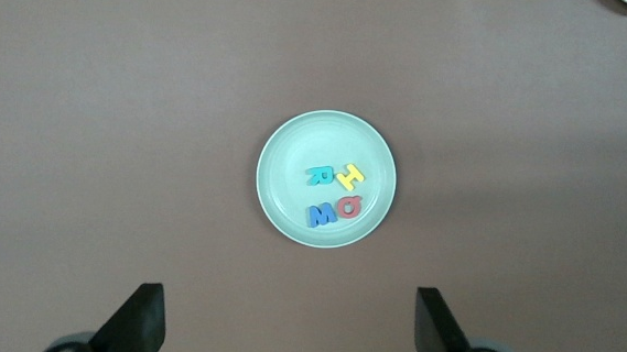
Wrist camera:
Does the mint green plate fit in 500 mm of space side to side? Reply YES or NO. YES
